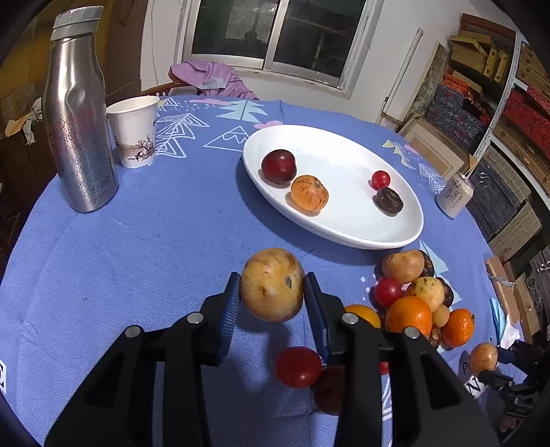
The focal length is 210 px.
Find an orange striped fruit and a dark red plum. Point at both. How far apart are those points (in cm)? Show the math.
Orange striped fruit: pixel (309, 193), depth: about 20.4 cm
Dark red plum: pixel (279, 166), depth: about 22.3 cm
Gap across the image: about 4.3 cm
Depth gap = 22.3 - 20.4 = 1.9 cm
Total distance = sqrt(gap across the image^2 + depth gap^2) = sqrt(4.3^2 + 1.9^2) = 4.7 cm
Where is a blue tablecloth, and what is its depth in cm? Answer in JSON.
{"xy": [137, 258], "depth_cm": 15.5}
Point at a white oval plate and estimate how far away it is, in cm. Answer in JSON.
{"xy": [343, 234], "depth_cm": 17.0}
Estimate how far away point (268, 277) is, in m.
0.107
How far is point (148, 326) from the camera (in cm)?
12.2
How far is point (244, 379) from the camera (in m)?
0.116
